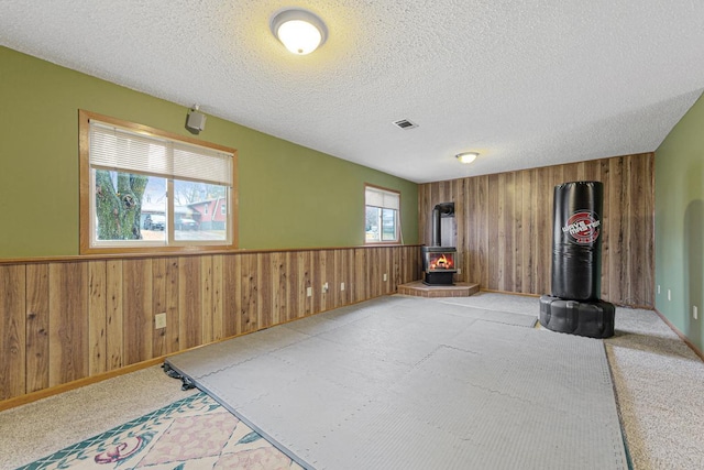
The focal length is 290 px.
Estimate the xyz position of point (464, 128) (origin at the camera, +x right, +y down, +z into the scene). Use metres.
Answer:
(1.37, -1.30, 3.55)

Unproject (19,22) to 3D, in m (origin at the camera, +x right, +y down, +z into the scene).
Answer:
(-2.04, -1.30, 1.79)

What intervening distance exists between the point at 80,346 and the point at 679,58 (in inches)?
196

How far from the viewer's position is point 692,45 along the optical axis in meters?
1.98

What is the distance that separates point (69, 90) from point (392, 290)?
524 centimetres

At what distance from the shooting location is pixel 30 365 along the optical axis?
2.06 meters

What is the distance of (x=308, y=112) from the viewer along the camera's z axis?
10.3 feet

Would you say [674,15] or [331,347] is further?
[331,347]

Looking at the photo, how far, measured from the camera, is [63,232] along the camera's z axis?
2.24m

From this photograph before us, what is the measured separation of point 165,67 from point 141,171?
0.93 metres

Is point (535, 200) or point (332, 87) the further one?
point (535, 200)

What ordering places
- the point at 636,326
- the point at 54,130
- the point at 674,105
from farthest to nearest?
the point at 636,326, the point at 674,105, the point at 54,130

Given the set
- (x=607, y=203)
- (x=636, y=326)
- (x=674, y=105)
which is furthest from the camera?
(x=607, y=203)

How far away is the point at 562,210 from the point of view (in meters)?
3.56

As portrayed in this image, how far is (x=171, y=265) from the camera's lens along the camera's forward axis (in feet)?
9.13

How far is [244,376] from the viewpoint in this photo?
7.70 feet

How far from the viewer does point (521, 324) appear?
3748 mm

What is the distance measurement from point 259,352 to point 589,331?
3583mm

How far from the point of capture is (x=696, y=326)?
2.78m

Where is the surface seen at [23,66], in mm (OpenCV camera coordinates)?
(-2354, -1207, 2090)

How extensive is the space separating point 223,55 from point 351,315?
336 cm

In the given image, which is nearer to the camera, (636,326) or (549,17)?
(549,17)

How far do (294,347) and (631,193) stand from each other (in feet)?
18.6
